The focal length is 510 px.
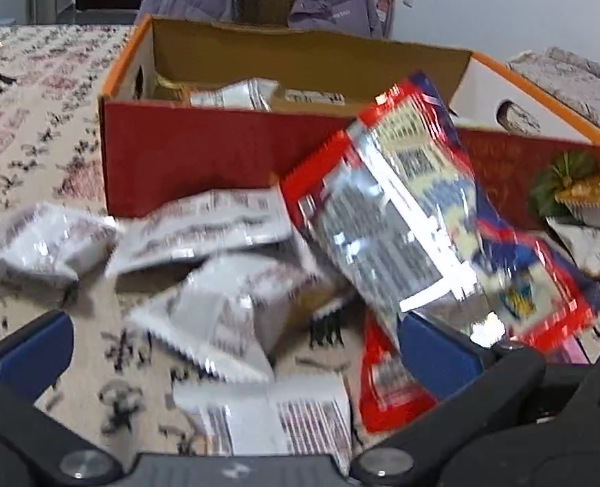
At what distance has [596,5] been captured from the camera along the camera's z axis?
927mm

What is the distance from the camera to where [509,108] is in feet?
1.385

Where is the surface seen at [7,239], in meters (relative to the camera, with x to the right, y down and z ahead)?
(-0.135, 0.001, 0.213)

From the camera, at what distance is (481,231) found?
0.611 ft

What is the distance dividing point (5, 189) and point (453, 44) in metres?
1.617

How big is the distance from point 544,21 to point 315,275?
124.1 cm

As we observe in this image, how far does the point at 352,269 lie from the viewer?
0.637 ft

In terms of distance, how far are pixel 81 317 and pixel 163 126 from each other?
0.101 meters

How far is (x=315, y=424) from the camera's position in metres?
0.168

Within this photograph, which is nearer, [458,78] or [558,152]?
[558,152]

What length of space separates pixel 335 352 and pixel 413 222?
2.54 inches

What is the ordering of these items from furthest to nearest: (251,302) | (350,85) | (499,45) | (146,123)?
(499,45), (350,85), (146,123), (251,302)

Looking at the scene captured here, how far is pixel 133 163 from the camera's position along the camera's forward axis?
252mm

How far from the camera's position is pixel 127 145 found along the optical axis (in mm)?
245

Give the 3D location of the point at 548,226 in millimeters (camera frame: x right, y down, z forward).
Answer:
(174, -8, 331)

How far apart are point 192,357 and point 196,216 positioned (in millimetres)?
78

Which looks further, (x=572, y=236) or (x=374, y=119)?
(x=572, y=236)

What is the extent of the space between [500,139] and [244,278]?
176 mm

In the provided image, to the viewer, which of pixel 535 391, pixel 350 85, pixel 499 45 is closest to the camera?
pixel 535 391

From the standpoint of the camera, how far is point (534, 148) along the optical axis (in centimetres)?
28.7

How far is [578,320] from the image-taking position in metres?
0.167

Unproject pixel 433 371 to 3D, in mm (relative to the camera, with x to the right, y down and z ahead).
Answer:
(33, 32, 121)

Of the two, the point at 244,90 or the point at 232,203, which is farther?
the point at 244,90
